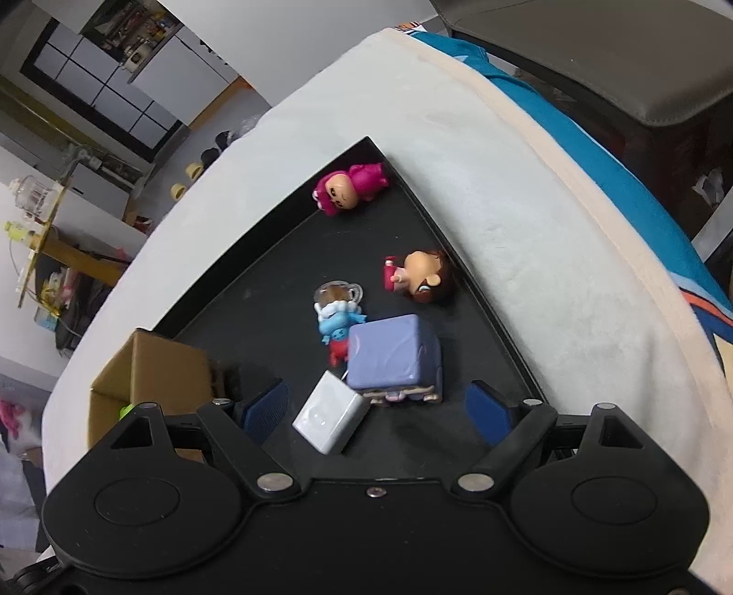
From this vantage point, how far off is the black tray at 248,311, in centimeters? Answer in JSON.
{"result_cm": 30.9}
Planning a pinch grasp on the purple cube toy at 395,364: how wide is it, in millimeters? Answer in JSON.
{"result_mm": 51}
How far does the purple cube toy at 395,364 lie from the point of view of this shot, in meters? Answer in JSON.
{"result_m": 0.171}
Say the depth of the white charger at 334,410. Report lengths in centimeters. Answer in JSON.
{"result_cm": 20.3}
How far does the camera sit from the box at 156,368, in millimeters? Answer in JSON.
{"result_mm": 219}
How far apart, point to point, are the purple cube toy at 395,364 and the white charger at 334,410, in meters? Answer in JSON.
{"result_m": 0.059}
